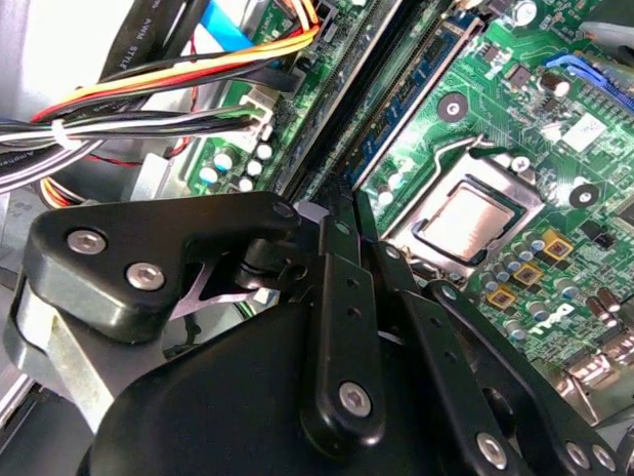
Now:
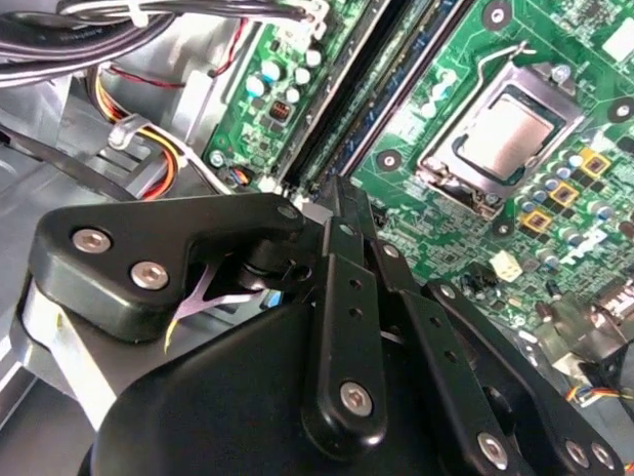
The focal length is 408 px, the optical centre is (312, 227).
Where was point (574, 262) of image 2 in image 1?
[542, 332]
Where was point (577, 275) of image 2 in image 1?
[545, 344]
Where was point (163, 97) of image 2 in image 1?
[121, 174]
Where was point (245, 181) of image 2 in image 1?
hidden
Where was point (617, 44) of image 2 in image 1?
[576, 136]
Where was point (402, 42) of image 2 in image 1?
[356, 132]
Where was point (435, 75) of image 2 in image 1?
[393, 162]
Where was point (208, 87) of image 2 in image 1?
[165, 167]
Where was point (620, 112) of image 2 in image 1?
[582, 198]
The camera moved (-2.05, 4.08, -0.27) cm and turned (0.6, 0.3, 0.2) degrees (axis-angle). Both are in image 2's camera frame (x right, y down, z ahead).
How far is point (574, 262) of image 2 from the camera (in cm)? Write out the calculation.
Match in image 1: (542, 332)
Lens distortion: small
Without the rotation = (542, 332) rotated by (-0.6, -0.3, -0.2) degrees = (540, 335)
Disparity in y = 335 − 262 = 73 px
Pixels from centre = 335 − 227 = 108 px
Depth = (focal length × move down − pixels from centre × move ahead) ÷ disparity = (408 × 4.08 − 108 × (-0.27)) ÷ 73 = (1664.64 − (-29.16)) ÷ 73 = 1693.8 ÷ 73 = 23.2 cm
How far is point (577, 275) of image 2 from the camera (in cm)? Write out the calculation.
Match in image 1: (545, 344)
Lens distortion: small
Without the rotation = (545, 344) rotated by (-0.6, -0.3, -0.2) degrees = (543, 347)
Disparity in y = 347 − 275 = 72 px
Pixels from centre = 347 − 227 = 120 px
Depth = (focal length × move down − pixels from centre × move ahead) ÷ disparity = (408 × 4.08 − 120 × (-0.27)) ÷ 72 = (1664.64 − (-32.4)) ÷ 72 = 1697.04 ÷ 72 = 23.6 cm
